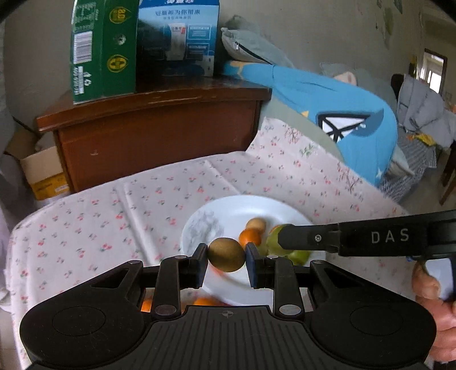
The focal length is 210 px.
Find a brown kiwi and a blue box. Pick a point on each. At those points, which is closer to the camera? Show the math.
Brown kiwi: at (225, 253), depth ≈ 14.5 cm
Blue box: at (176, 31), depth ≈ 44.0 cm
Comparison: 14.5 < 44.0
Answer: brown kiwi
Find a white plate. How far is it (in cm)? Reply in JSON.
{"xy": [224, 217], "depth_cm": 32.8}
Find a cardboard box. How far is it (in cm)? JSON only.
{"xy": [111, 49], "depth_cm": 23.3}
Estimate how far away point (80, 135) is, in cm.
29.1
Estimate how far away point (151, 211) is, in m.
0.327
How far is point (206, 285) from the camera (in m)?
0.222
